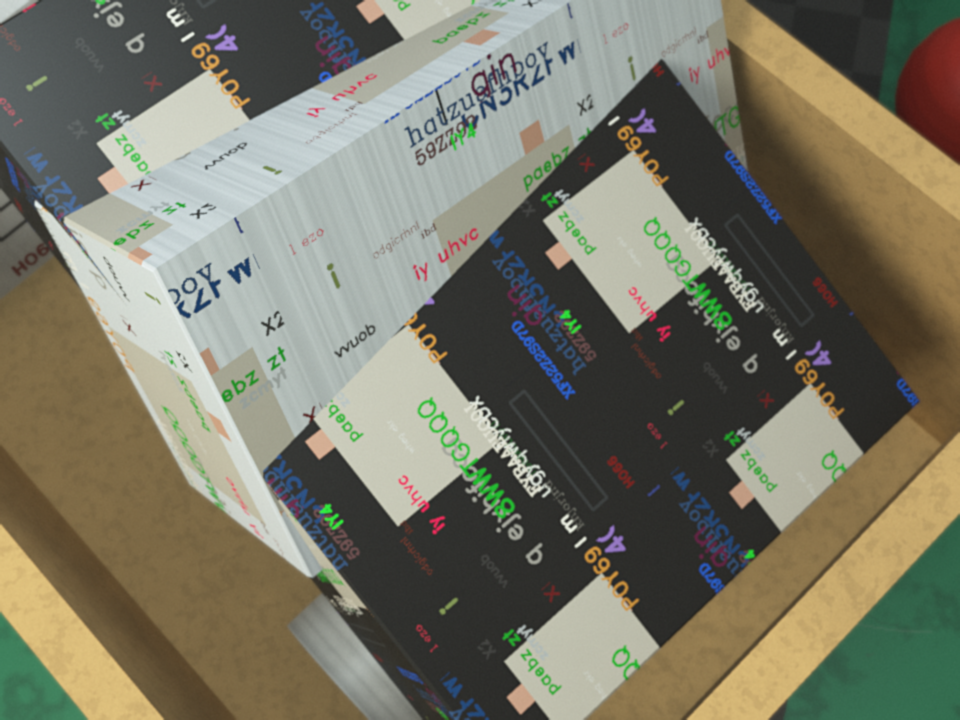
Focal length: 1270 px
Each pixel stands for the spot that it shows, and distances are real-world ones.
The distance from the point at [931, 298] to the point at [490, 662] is 176 mm.
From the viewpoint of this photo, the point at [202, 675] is 419 mm away.
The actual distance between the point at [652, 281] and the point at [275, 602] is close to 184 mm.
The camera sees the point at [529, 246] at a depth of 314 mm.
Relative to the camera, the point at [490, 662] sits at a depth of 296 mm.
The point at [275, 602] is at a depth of 427 mm.
